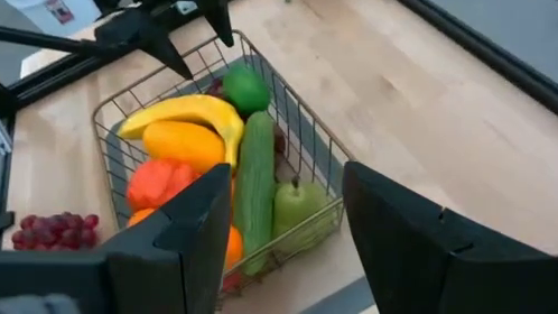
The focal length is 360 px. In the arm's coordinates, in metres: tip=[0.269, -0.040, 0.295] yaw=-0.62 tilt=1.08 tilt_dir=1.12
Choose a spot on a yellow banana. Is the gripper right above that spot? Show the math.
Yellow banana: pixel (196, 108)
Spot straight below the gripper: below the picture
Gap right in the picture ≈ -0.143 m
Gap up in the picture ≈ 0.226 m
Picture right, in the arm's axes = (cos(yaw), sin(yaw)) = (cos(-0.62), sin(-0.62)) = (0.814, -0.581)
Picture up, in the arm's axes = (-sin(yaw), cos(yaw)) = (0.581, 0.814)
Move = gap right * picture right + gap up * picture up = -0.143 * (0.814, -0.581) + 0.226 * (0.581, 0.814) = (0.015, 0.267) m
Target = tip + move = (0.269, -0.040) + (0.015, 0.267) = (0.284, 0.227) m
Distance to move = sqrt(0.015^2 + 0.267^2) = 0.267 m
Lined up (within 0.02 m)? 0.267 >= 0.02, so no
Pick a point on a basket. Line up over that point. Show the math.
Basket: pixel (315, 156)
Spot straight below the gripper: below the picture
Gap right in the picture ≈ -0.024 m
Gap up in the picture ≈ 0.203 m
Picture right, in the arm's axes = (cos(yaw), sin(yaw)) = (cos(-0.62), sin(-0.62)) = (0.814, -0.581)
Picture up, in the arm's axes = (-sin(yaw), cos(yaw)) = (0.581, 0.814)
Move = gap right * picture right + gap up * picture up = -0.024 * (0.814, -0.581) + 0.203 * (0.581, 0.814) = (0.098, 0.179) m
Target = tip + move = (0.269, -0.040) + (0.098, 0.179) = (0.367, 0.139) m
Distance to move = sqrt(0.098^2 + 0.179^2) = 0.204 m
Lined up before the move (within 0.02 m)? 0.204 >= 0.02, so no
